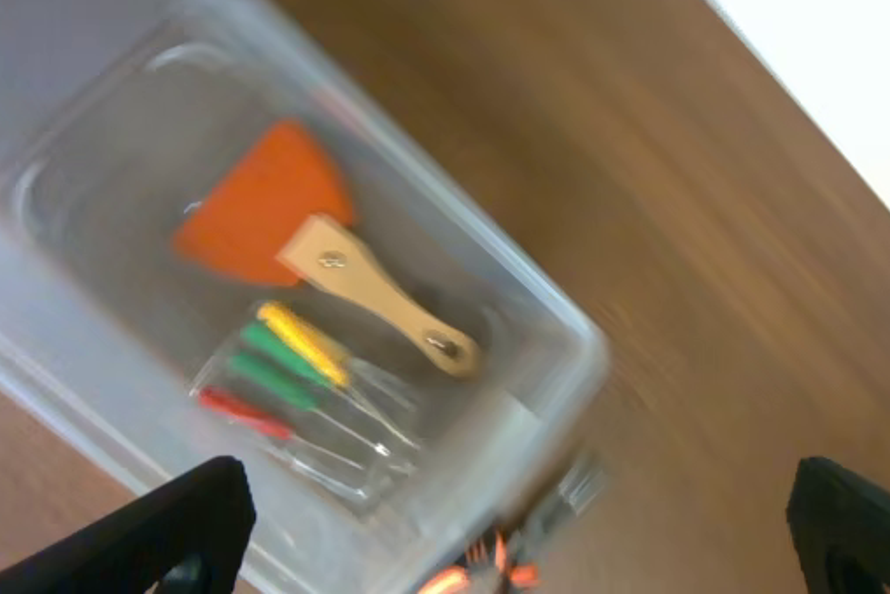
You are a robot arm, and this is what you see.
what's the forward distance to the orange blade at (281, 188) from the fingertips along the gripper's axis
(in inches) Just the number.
10.2
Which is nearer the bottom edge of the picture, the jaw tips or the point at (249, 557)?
the point at (249, 557)
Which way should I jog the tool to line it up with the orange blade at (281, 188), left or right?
left
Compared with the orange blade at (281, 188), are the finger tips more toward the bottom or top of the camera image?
bottom
